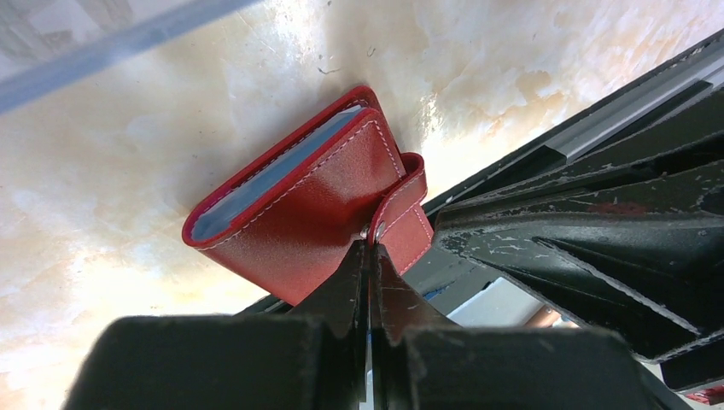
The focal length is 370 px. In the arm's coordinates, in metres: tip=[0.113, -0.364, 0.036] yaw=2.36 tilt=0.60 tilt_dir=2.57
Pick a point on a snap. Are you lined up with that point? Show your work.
Snap: at (379, 228)
Spot straight below the gripper: (337, 216)
Gap right in the image ≈ 0.006 m
Gap up in the image ≈ 0.010 m (as if seen from straight overhead; perspective puts the point's pixel below the landing spot)
Image right, in the arm's axes = (cos(yaw), sin(yaw)) = (cos(2.36), sin(2.36)) = (-0.710, 0.704)
Image up, in the arm's axes = (-sin(yaw), cos(yaw)) = (-0.704, -0.710)
Move = gap right × image right + gap up × image up = 0.006 × (-0.710, 0.704) + 0.010 × (-0.704, -0.710) = (-0.011, -0.003) m
Goal = tip + move = (0.113, -0.364) + (-0.011, -0.003) = (0.102, -0.367) m
Distance to move = √((-0.011)² + (-0.003)²) = 0.011 m
Lined up (within 0.02 m)? 0.011 < 0.02, so yes
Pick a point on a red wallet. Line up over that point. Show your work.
Red wallet: at (298, 200)
Spot straight below the gripper: (337, 216)
Gap right in the image ≈ -0.023 m
Gap up in the image ≈ 0.035 m
Image right, in the arm's axes = (cos(yaw), sin(yaw)) = (cos(2.36), sin(2.36)) = (-0.710, 0.704)
Image up, in the arm's axes = (-sin(yaw), cos(yaw)) = (-0.704, -0.710)
Move = gap right × image right + gap up × image up = -0.023 × (-0.710, 0.704) + 0.035 × (-0.704, -0.710) = (-0.008, -0.041) m
Goal = tip + move = (0.113, -0.364) + (-0.008, -0.041) = (0.105, -0.405) m
Distance to move = √((-0.008)² + (-0.041)²) = 0.042 m
Already lined up (within 0.02 m)? 0.042 ≥ 0.02, so no
